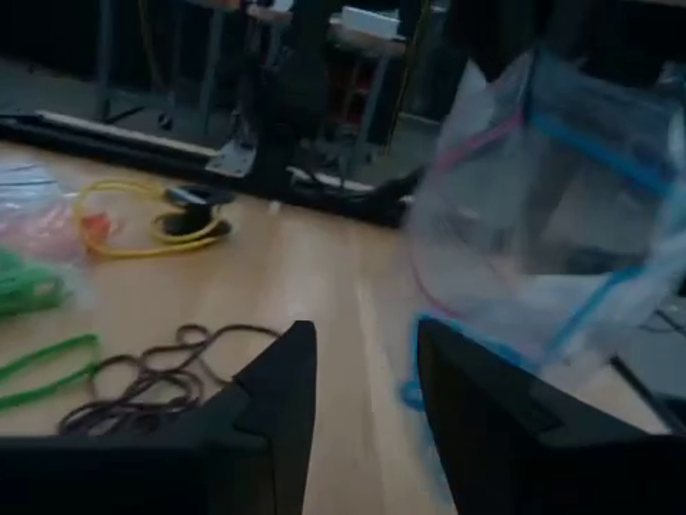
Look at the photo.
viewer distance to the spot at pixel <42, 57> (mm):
3690
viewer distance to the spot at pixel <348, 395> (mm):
305
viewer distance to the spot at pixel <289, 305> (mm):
386
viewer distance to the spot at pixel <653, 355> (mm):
2139
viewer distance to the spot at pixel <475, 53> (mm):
216
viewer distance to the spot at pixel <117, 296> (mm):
334
